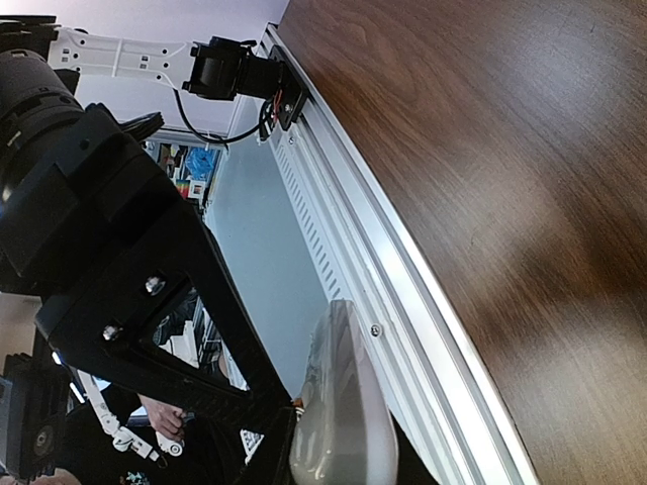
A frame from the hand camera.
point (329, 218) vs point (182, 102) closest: point (329, 218)
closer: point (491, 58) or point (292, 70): point (491, 58)
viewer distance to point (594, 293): 137 millimeters
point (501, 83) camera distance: 186 millimeters
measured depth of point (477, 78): 202 millimeters
